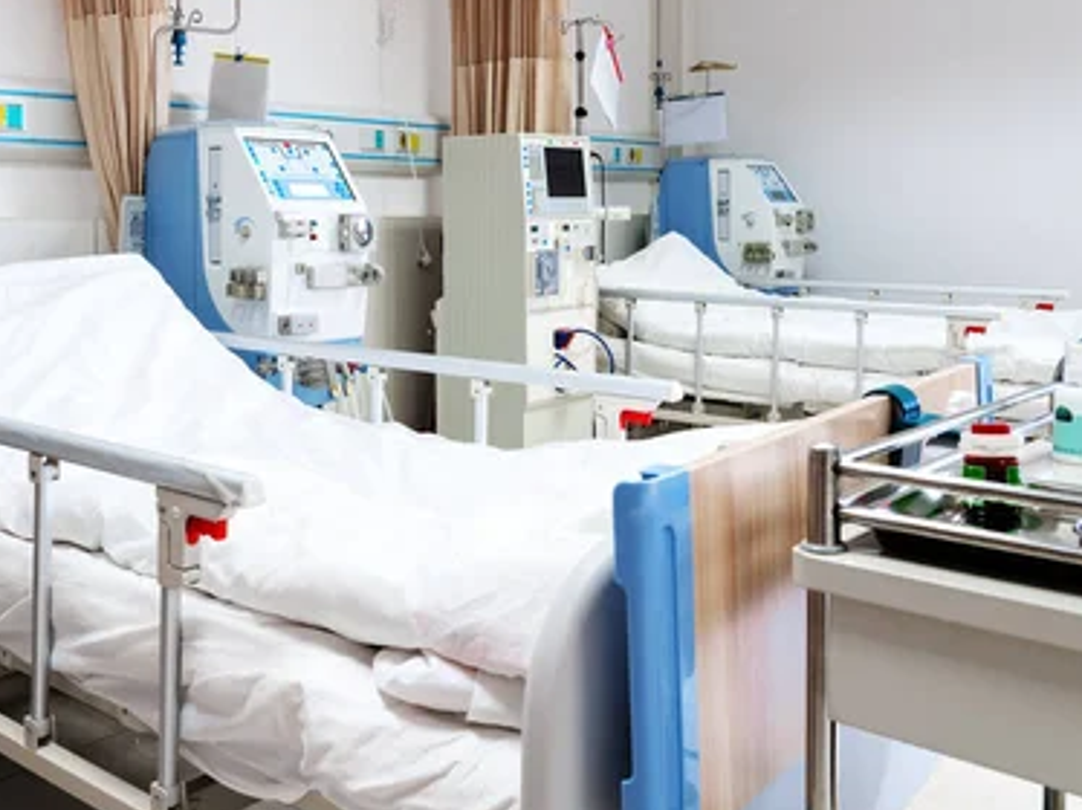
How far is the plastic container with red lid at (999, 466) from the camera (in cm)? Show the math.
Edge pixels: (990, 419), (995, 530)
Real size ≈ 11.1 cm
Size in pixels = √((995 − 990)² + (530 − 419)²) = 111 px
Focal length ≈ 1140 px
Distance = focal length × real size ÷ size in pixels = 1140 × 11.1 ÷ 111 = 114.0 cm
